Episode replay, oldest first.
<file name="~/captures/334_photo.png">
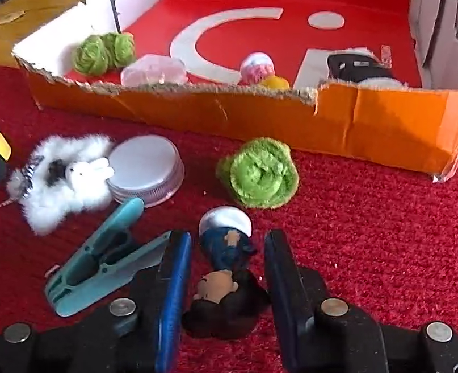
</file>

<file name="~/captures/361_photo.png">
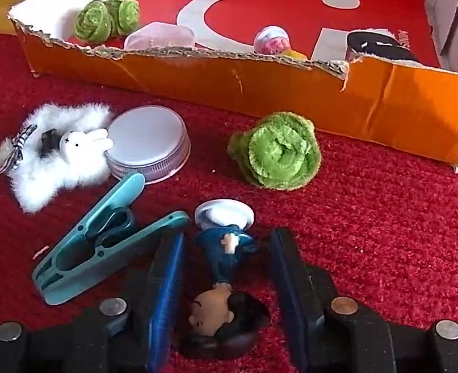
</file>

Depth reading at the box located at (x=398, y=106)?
Approx. 12.2 cm.
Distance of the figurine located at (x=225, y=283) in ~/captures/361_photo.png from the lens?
Approx. 10.7 cm.
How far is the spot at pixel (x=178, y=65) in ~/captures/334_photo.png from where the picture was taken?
Approx. 21.0 cm.
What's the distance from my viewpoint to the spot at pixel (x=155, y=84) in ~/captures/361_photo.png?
Approx. 16.6 cm.
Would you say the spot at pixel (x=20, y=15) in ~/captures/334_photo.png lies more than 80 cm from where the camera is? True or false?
False.
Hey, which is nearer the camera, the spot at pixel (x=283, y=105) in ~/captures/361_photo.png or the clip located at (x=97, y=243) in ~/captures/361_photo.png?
The clip located at (x=97, y=243) in ~/captures/361_photo.png.
